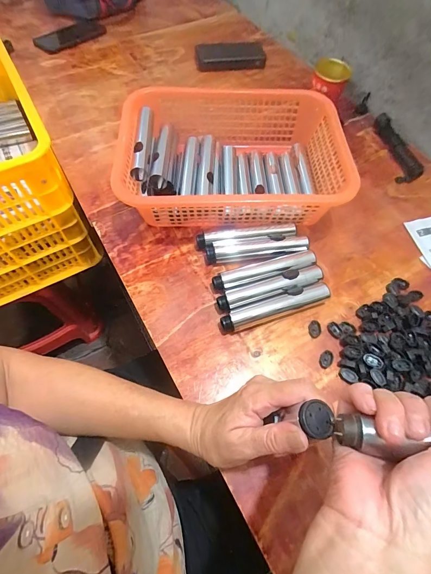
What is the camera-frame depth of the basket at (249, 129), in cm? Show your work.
Edges: (110, 176), (359, 176)
Physical size across the line of sight ≈ 40.3 cm
Apparent size = 359 - 110 = 249 px
Focal length ≈ 300 px
Depth = focal length * physical size / apparent size = 300 * 40.3 / 249 = 48.6 cm
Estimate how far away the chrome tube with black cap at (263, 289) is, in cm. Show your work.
Edges: (216, 305), (321, 271)
Physical size across the line of sight ≈ 15.3 cm
Apparent size = sqrt((321 - 216)^2 + (305 - 271)^2) = 110 px
Depth = focal length * physical size / apparent size = 300 * 15.3 / 110 = 41.7 cm
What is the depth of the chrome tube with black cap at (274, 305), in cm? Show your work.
Edges: (218, 327), (329, 290)
Physical size across the line of sight ≈ 15.7 cm
Apparent size = sqrt((329 - 218)^2 + (327 - 290)^2) = 117 px
Depth = focal length * physical size / apparent size = 300 * 15.7 / 117 = 40.3 cm
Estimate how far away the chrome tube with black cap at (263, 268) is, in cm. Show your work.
Edges: (212, 284), (314, 255)
Physical size across the line of sight ≈ 15.2 cm
Apparent size = sqrt((314 - 212)^2 + (284 - 255)^2) = 106 px
Depth = focal length * physical size / apparent size = 300 * 15.2 / 106 = 43.0 cm
